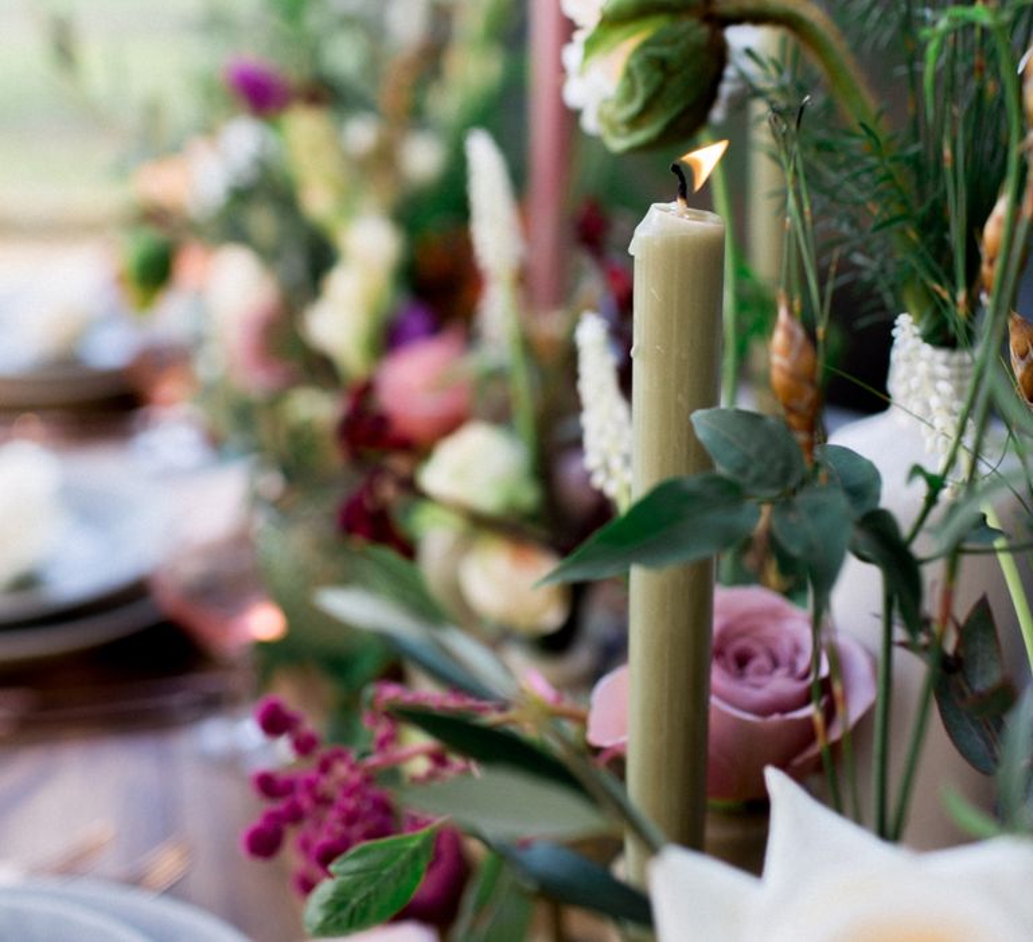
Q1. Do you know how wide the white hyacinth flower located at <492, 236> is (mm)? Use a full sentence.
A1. The real-world width of the white hyacinth flower located at <492, 236> is close to 21 millimetres.

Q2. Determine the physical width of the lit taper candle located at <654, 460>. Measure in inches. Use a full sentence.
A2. In reality, the lit taper candle located at <654, 460> is 0.7 inches wide.

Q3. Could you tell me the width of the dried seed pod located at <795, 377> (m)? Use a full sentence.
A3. The dried seed pod located at <795, 377> is approximately 0.011 metres in width.

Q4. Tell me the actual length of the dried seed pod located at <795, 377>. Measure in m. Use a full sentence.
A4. The estimate for the length of the dried seed pod located at <795, 377> is 0.039 metres.

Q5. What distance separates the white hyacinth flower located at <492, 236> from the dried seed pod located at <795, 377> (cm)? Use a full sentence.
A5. Between the white hyacinth flower located at <492, 236> and the dried seed pod located at <795, 377>, the distance is 35.9 centimetres.

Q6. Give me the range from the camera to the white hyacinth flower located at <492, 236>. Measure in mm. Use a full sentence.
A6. In camera coordinates, the white hyacinth flower located at <492, 236> has a depth of 806 millimetres.

